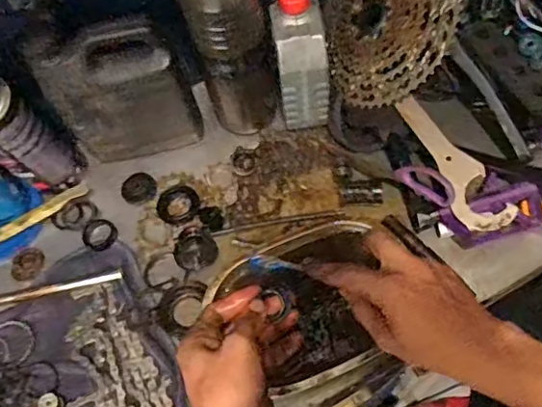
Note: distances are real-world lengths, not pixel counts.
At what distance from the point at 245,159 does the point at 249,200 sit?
5.2cm

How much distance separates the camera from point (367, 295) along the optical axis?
0.447 metres

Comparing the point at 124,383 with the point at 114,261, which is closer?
the point at 124,383

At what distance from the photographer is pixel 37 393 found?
59.4 centimetres

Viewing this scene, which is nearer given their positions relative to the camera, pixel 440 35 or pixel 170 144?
pixel 440 35

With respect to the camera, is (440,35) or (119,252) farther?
(119,252)

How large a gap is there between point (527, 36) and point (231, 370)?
0.500 metres

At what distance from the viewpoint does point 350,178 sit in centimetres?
64.5

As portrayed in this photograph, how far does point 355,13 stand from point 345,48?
4.3 cm

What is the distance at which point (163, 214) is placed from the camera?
0.659 m

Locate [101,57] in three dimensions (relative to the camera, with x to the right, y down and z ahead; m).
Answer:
(-0.159, -0.139, 0.549)

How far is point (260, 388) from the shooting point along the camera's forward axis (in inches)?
17.44

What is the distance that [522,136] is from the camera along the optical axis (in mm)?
604

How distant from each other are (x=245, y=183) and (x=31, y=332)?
0.895 ft

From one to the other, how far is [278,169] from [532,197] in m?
0.293

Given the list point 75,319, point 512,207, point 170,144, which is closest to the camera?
point 512,207

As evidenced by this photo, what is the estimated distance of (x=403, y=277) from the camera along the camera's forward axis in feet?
1.437

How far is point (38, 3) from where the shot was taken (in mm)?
497

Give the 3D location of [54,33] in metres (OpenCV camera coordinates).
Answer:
(-0.192, -0.153, 0.523)

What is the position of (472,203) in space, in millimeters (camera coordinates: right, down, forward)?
(224, 1, 596)

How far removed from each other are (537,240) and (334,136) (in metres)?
0.263

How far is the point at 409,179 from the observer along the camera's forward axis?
592 mm

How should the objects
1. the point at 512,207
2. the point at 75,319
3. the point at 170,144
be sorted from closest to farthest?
the point at 512,207 → the point at 75,319 → the point at 170,144
